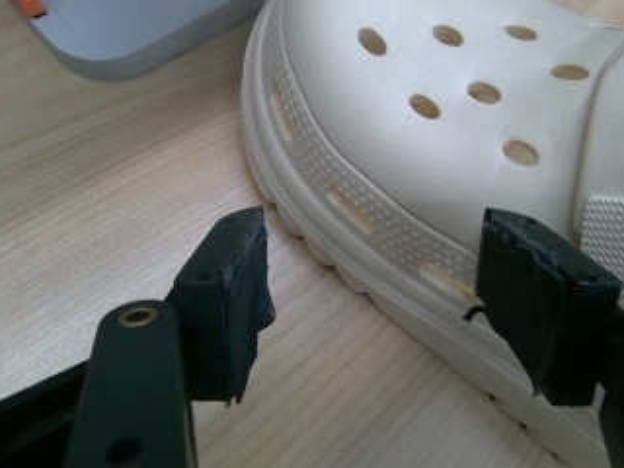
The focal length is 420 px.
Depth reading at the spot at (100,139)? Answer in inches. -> Roughly 6.4 inches.
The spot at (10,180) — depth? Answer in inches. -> Roughly 6.0 inches.
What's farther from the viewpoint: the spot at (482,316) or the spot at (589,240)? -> The spot at (482,316).
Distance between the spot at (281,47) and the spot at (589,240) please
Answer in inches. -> Roughly 4.0 inches.
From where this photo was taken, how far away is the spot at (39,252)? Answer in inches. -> Roughly 5.8 inches.
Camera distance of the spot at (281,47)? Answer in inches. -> Roughly 5.3 inches.
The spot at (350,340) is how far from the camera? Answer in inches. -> Roughly 6.0 inches.
